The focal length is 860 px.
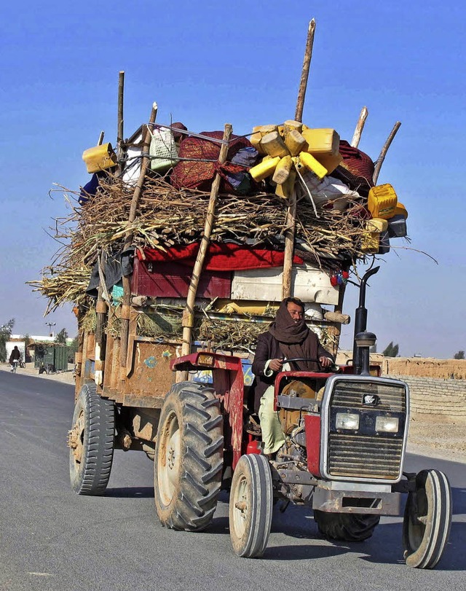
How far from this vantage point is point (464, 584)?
5934mm

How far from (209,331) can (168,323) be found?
0.44 meters

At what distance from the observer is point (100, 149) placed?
10242 mm

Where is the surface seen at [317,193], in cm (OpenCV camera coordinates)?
(89, -107, 904)

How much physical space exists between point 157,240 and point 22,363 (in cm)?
6859

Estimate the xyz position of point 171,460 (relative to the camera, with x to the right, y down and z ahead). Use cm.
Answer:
(-55, 147, 769)

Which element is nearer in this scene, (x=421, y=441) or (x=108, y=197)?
(x=108, y=197)

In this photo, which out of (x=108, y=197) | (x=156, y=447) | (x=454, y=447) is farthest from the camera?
(x=454, y=447)

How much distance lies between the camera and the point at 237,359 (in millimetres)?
7113

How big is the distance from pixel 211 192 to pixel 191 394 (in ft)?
7.84

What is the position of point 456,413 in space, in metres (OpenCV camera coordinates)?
(6.80, 3.59, 26.14)

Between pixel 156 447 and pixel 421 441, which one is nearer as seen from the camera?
pixel 156 447

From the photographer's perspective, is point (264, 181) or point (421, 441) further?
point (421, 441)

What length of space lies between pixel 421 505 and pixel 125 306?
12.6ft

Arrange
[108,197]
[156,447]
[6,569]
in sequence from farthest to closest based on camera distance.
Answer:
[108,197], [156,447], [6,569]

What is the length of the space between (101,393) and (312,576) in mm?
4388

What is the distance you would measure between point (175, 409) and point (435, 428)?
60.0 feet

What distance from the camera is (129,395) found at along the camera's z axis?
28.7 ft

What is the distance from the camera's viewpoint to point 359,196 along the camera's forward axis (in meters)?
9.36

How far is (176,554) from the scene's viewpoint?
247 inches

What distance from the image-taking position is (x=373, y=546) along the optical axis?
7.38 m

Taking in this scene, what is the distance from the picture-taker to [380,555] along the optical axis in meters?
6.94

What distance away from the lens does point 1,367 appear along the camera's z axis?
7400 cm
